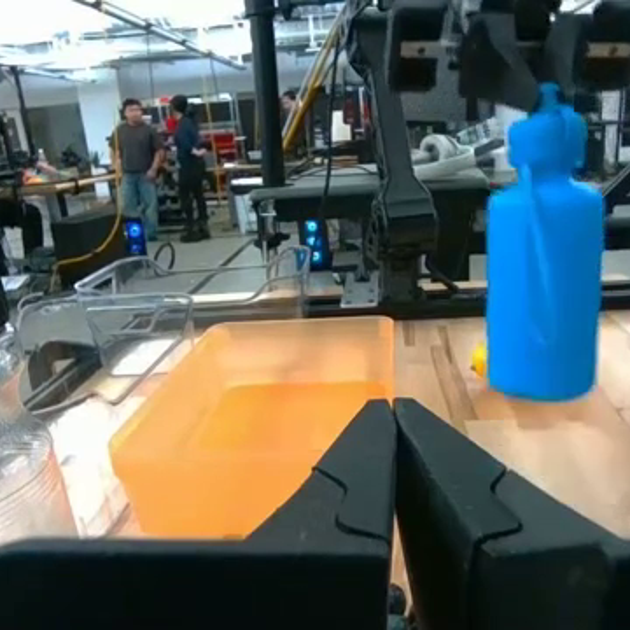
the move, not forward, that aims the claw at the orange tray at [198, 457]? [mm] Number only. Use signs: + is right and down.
(-98, +142)
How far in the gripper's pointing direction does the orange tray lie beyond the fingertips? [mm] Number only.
202
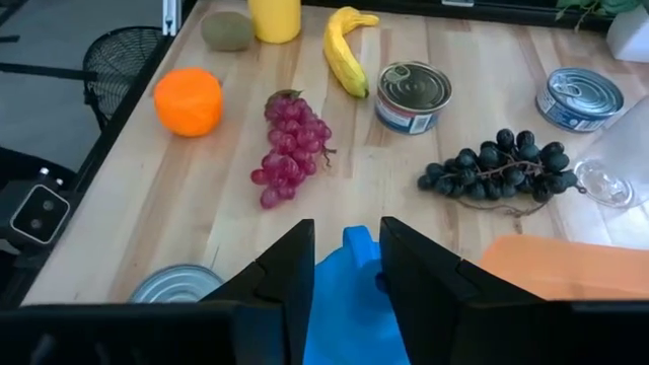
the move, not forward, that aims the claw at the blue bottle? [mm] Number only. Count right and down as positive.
(+0, +34)
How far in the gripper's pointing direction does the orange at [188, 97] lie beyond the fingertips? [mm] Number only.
255
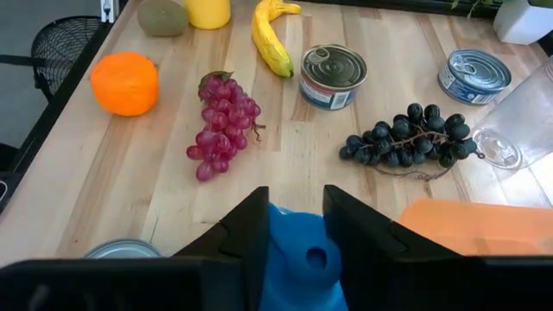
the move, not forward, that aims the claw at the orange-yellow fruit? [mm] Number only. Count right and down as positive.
(-179, -26)
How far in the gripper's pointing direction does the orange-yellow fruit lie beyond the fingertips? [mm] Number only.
225
